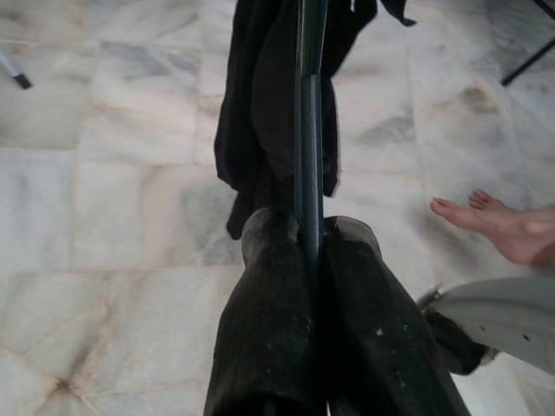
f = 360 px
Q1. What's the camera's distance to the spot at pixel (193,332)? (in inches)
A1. around 28.5 inches

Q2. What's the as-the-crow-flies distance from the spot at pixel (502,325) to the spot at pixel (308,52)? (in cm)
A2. around 34.3 centimetres

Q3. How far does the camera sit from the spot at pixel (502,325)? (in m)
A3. around 0.325 metres

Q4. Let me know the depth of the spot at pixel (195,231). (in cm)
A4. around 79.2 centimetres

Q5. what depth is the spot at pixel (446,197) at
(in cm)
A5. around 91.4 centimetres

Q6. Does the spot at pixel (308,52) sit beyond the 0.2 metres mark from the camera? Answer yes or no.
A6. no

